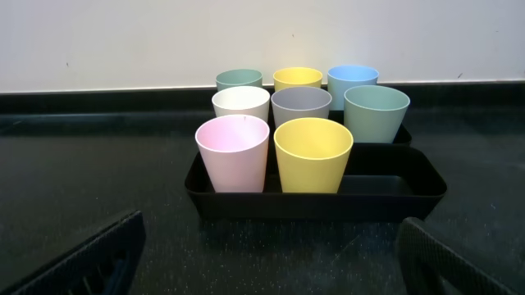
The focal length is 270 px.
- Which direction, left or right as seen in the image, should the yellow cup at x=314, y=140 be nudged to get it closer to the pink cup at x=232, y=136?
- Left.
- To correct an aim that landed on the yellow cup at x=314, y=140 when the pink cup at x=232, y=136 was the target, which way in the image should it move, left or right?
- Left.
- If you were aiming the camera, would you swing it right or left to put the black tray at x=381, y=174 dead centre?
- Right.
